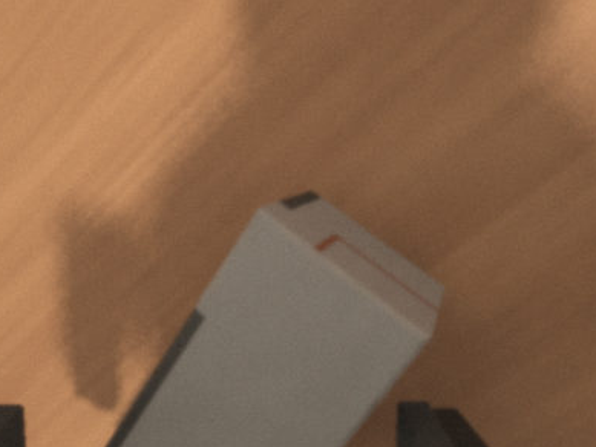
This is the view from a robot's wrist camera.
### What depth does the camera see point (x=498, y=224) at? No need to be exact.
11 cm

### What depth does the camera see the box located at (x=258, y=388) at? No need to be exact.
10 cm

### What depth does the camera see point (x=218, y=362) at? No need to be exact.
10 cm

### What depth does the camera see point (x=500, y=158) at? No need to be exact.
11 cm

